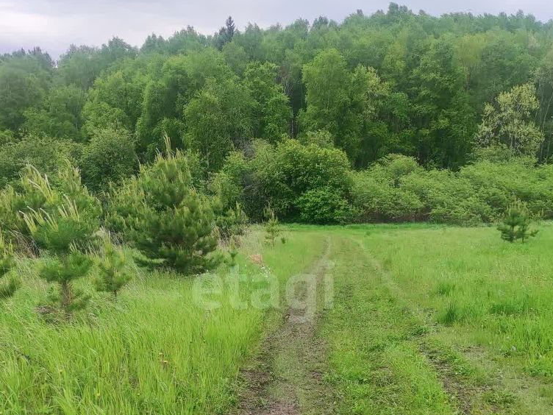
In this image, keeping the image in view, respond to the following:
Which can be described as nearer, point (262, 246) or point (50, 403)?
point (50, 403)

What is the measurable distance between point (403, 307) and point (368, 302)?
0.99m

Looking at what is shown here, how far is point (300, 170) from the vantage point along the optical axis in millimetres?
43994

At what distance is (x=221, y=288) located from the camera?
9.30 metres

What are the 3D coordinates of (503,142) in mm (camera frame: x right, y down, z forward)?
(31546, -9094, 56606)

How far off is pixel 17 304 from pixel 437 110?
63.6m

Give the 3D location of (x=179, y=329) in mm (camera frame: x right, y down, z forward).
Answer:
(-1564, 1958, 6384)

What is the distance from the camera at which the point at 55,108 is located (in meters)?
73.7

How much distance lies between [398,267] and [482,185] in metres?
32.4

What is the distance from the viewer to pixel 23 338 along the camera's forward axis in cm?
567

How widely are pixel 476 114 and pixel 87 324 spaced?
66170 mm

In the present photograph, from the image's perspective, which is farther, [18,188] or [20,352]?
[18,188]

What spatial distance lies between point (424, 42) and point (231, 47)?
3352 centimetres

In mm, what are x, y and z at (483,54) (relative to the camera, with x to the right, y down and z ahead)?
(31789, -23520, 62358)

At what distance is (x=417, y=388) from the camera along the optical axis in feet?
17.0

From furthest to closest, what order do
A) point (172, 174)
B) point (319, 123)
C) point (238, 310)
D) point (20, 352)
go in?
point (319, 123)
point (172, 174)
point (238, 310)
point (20, 352)

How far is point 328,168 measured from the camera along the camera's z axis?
144 ft

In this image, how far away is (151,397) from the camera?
4634mm

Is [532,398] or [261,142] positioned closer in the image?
[532,398]

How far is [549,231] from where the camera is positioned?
2275cm

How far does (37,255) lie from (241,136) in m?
39.8

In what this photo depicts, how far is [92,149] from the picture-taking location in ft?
137

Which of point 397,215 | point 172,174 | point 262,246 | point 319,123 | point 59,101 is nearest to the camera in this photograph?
point 172,174
